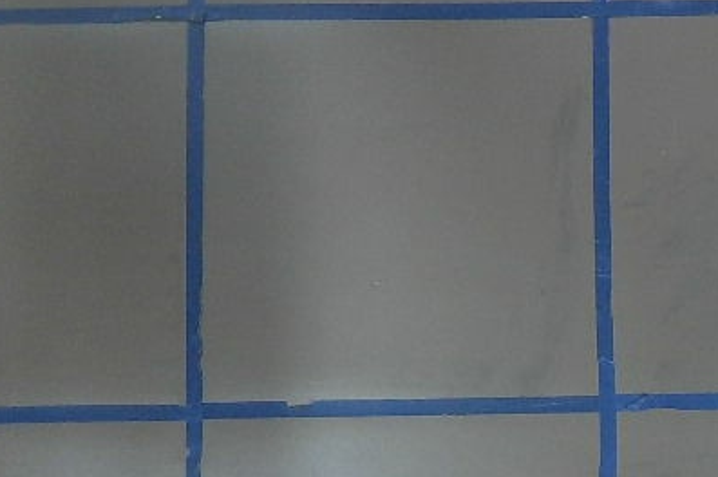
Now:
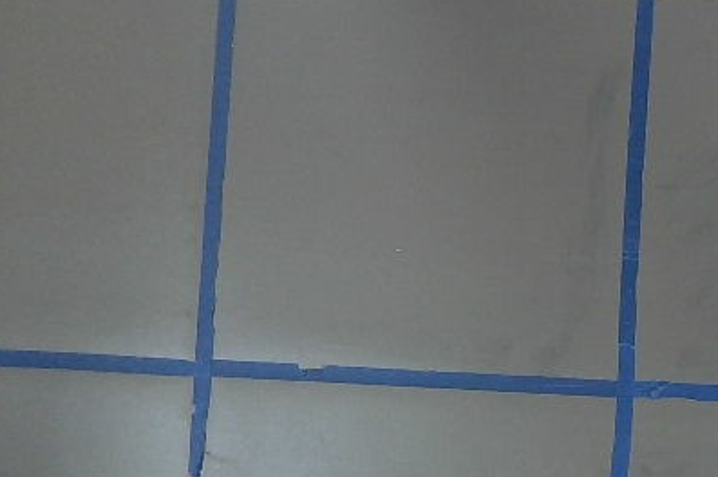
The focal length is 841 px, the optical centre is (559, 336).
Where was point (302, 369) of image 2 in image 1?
[291, 406]
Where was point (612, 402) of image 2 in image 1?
[595, 416]
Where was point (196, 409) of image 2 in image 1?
[189, 452]
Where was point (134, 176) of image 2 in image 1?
[116, 229]
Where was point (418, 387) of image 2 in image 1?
[405, 416]
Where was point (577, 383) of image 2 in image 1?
[560, 401]
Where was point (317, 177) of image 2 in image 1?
[293, 219]
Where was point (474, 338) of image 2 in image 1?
[457, 364]
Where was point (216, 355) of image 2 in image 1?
[205, 398]
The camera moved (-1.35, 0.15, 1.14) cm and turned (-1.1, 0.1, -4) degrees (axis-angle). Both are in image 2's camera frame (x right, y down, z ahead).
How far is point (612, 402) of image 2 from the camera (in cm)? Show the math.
In image 1: (595, 416)
Lens distortion: small
Without the rotation = (595, 416) rotated by (1.1, -0.1, 4) degrees = (588, 402)
Shift in x = 588 - 612 = -24 px
Pixels from centre = 588 - 559 = 29 px
Depth = (focal length · move right - pixels from centre · move ahead) / shift = (841 · (-1.35) - 29 · 1.14) / (-24) = (-1135.35 - 33.06) / (-24) = -1168.41 / (-24) = 48.7 cm
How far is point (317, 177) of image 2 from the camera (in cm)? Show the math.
In image 1: (293, 219)
Lens distortion: small
Without the rotation = (293, 219) rotated by (1.1, -0.1, 4) degrees = (300, 184)
Shift in x = 300 - 317 = -17 px
Pixels from centre = 300 - 559 = -259 px
Depth = (focal length · move right - pixels from centre · move ahead) / shift = (841 · (-1.35) - (-259) · 1.14) / (-17) = (-1135.35 - (-295.26)) / (-17) = -840.09 / (-17) = 49.4 cm
